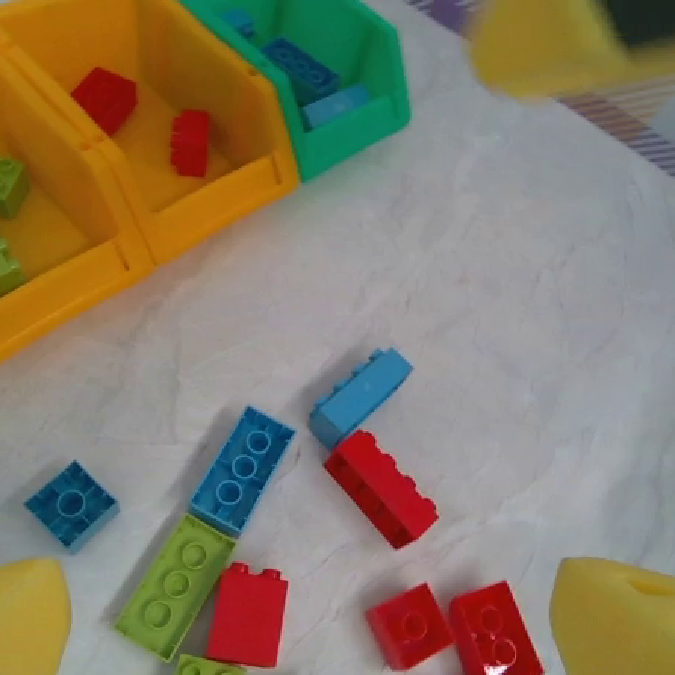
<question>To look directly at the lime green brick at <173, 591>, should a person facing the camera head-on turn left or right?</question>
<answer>right</answer>
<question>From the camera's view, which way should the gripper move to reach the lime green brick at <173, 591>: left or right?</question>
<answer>left</answer>
